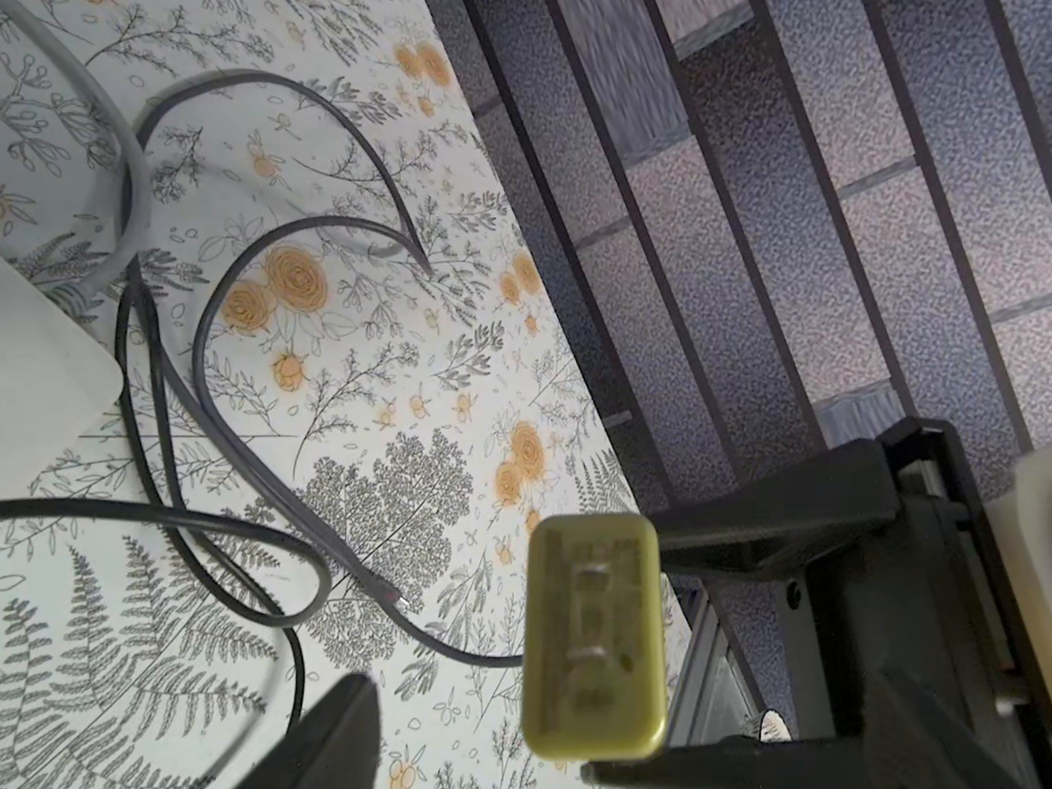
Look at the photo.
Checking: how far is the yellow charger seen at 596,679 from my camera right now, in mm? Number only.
116
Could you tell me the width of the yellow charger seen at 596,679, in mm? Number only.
26
